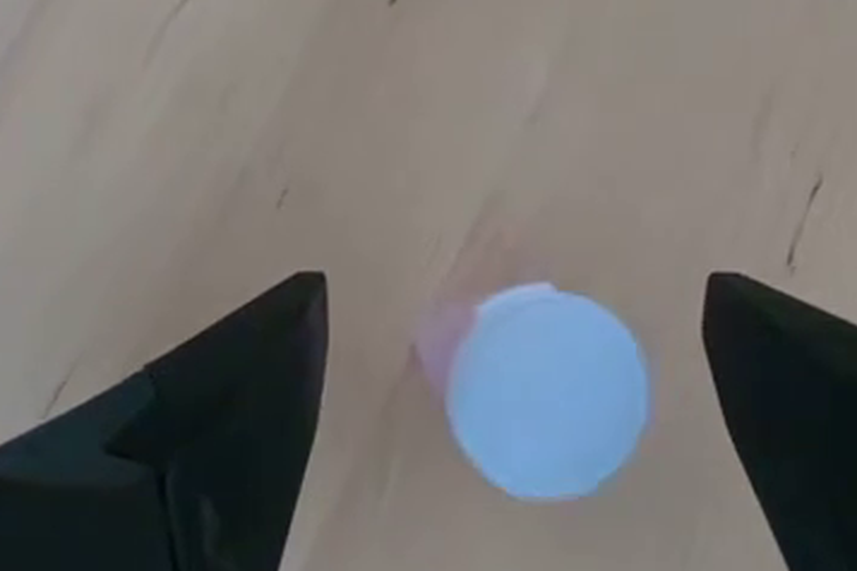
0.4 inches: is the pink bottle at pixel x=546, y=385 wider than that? yep
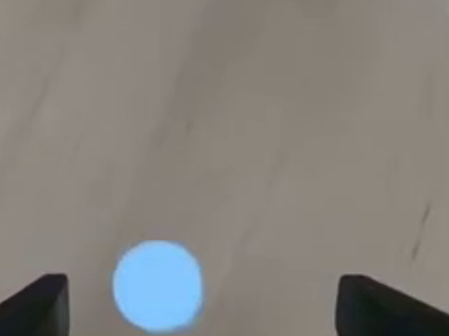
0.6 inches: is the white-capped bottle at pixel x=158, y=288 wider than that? yep
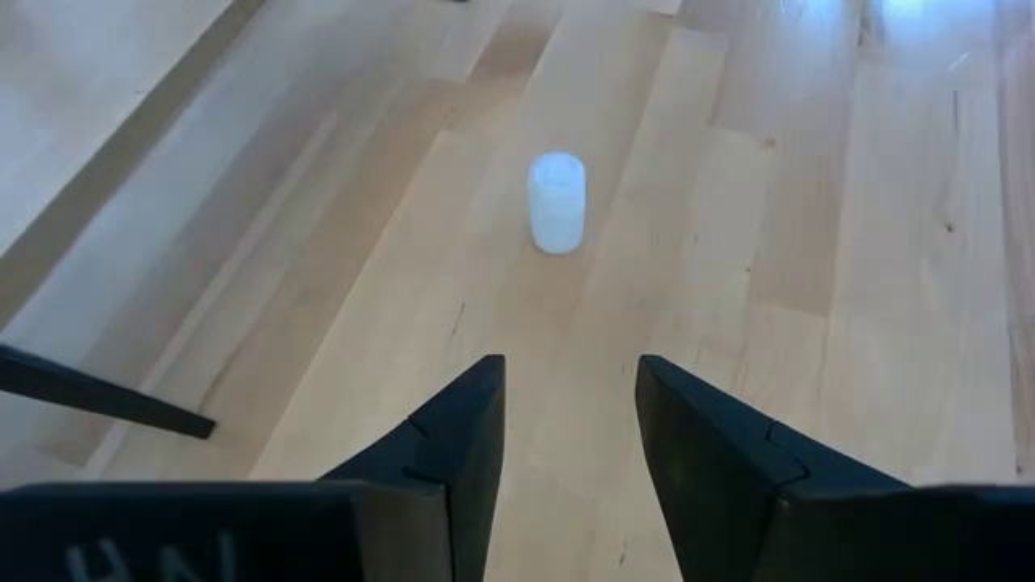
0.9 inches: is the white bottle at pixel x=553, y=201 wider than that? yep
